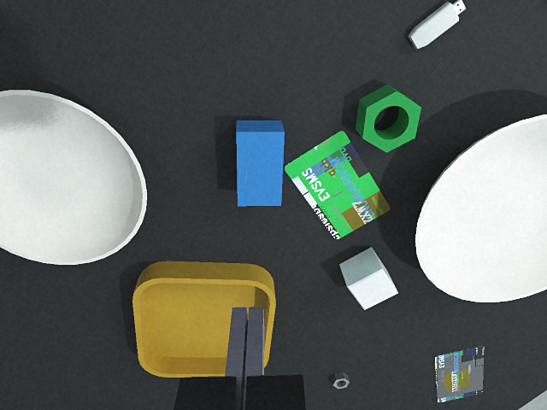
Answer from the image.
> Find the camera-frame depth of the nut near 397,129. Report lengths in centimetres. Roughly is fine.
29 cm
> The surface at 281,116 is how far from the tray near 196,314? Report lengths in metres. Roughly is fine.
0.21 m
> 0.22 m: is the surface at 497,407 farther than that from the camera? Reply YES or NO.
YES
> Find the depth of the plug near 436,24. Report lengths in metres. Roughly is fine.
0.26 m
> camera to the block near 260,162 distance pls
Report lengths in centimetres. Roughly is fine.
28 cm
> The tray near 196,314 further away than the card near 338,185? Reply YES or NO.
YES
